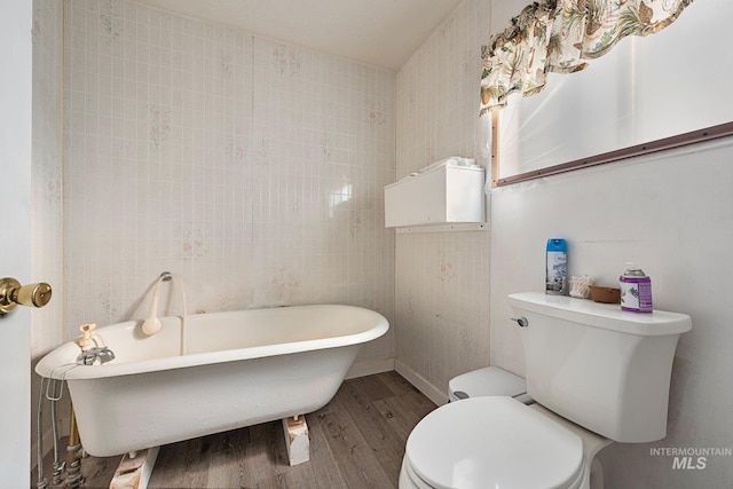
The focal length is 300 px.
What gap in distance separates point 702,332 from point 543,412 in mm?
509

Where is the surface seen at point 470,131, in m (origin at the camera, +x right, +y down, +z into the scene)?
(0.60, -0.65, 1.72)

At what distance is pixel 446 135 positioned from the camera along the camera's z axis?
1.91 m

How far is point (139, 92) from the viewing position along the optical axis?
1822 millimetres

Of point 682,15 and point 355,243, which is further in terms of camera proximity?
point 355,243

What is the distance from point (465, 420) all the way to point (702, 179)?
3.21 ft

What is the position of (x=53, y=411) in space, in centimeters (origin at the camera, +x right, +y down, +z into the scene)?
(-127, 68, 121)

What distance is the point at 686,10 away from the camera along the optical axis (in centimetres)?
88

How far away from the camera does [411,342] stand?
2264 mm

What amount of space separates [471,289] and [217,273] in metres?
1.63

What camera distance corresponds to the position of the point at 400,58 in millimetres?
2305

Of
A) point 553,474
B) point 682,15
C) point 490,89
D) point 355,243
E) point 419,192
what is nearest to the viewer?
point 553,474

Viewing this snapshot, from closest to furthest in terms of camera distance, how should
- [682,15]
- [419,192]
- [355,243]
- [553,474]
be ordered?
[553,474], [682,15], [419,192], [355,243]

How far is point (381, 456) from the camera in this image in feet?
4.85

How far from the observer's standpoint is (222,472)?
138 centimetres

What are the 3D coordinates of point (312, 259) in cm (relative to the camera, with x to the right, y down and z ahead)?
(-41, 11, 224)

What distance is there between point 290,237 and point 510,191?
1467 millimetres

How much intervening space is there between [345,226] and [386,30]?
1361 mm

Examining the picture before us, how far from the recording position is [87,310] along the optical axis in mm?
1741

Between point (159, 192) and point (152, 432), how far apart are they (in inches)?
52.8

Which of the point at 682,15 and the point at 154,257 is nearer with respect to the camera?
the point at 682,15

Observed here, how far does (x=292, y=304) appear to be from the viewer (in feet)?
7.18
